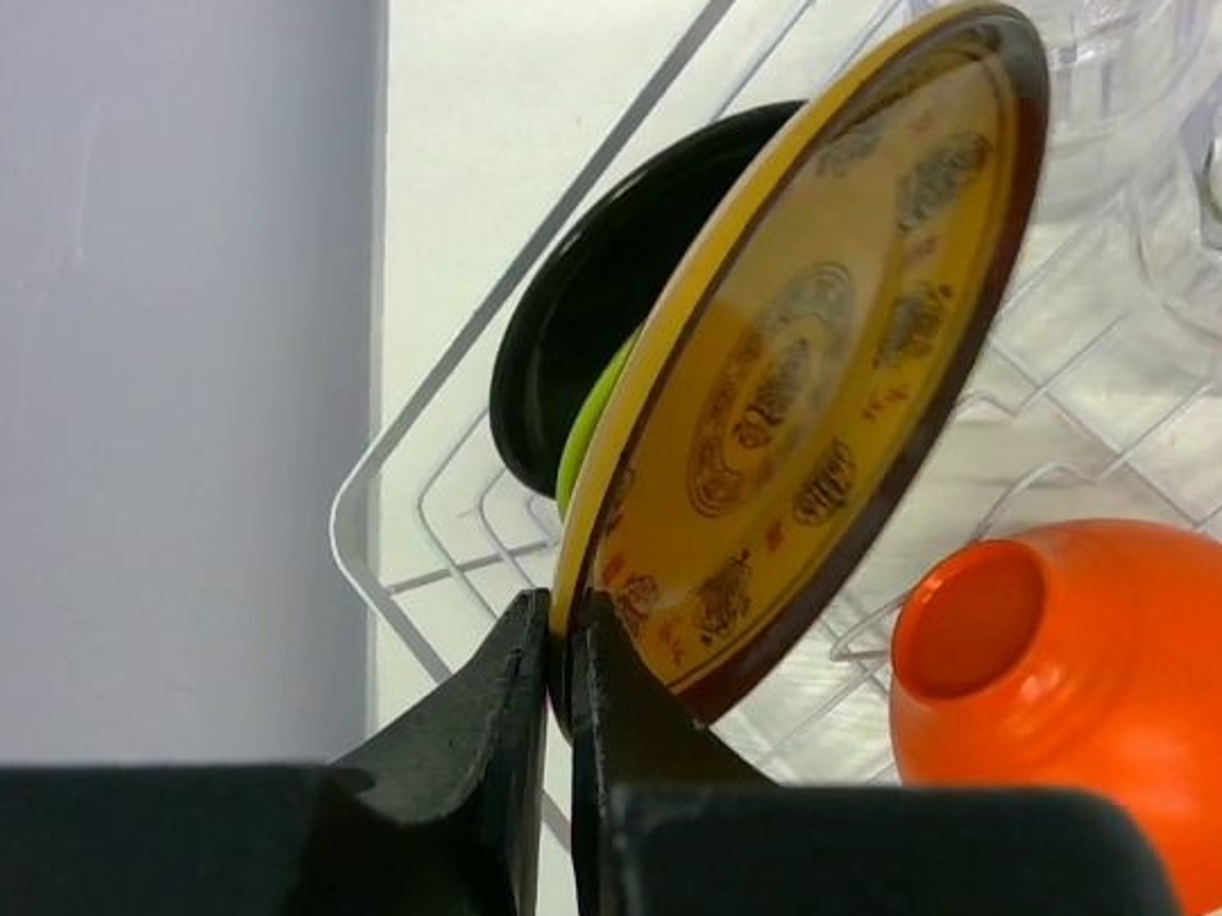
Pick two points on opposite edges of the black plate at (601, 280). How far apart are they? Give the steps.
Physical size ≈ 10.5 cm
Edges: (499, 455), (706, 127)
Size in pixels = √((706 - 499)² + (455 - 127)²) = 388 px
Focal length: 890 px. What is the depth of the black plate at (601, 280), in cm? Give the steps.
Distance from the camera = focal length · physical size / size in pixels = 890 · 10.5 / 388 = 24.1 cm
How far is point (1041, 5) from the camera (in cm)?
19.9
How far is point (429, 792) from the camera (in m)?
0.070
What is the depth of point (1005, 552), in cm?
22.4
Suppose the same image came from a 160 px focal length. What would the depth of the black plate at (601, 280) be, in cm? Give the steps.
Distance from the camera = focal length · physical size / size in pixels = 160 · 10.5 / 388 = 4.3 cm
